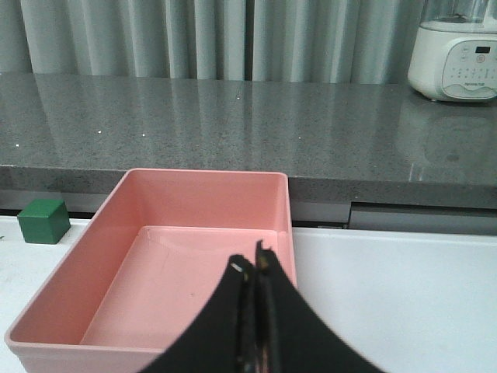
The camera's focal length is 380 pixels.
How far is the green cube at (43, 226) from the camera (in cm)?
58.7
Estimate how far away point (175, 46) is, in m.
1.13
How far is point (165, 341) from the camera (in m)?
0.42
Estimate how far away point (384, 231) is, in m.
0.62
